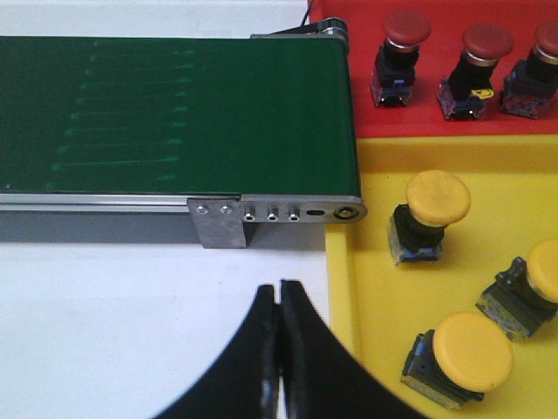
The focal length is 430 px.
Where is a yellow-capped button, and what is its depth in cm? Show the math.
Location: (472, 346)
Edge pixels: (443, 371), (502, 331)
Apparent size = √((502 - 443)² + (371 - 331)²) = 71 px
Physical size ≈ 3.7 cm
Depth = focal length · physical size / apparent size = 430 · 3.7 / 71 = 22.4 cm
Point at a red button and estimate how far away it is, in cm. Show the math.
Location: (405, 26)
Edge pixels: (384, 27), (430, 27)
Apparent size = 430 - 384 = 46 px
Physical size ≈ 3.6 cm
Depth = focal length · physical size / apparent size = 430 · 3.6 / 46 = 33.7 cm
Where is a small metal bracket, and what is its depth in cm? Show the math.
Location: (215, 216)
Edge pixels: (193, 223), (242, 223)
Apparent size = 242 - 193 = 49 px
Physical size ≈ 3.4 cm
Depth = focal length · physical size / apparent size = 430 · 3.4 / 49 = 29.8 cm
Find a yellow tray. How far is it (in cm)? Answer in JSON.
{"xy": [384, 303], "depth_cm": 30.3}
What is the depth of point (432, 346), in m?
0.221
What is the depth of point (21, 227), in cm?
34.0
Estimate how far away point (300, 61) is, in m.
0.334
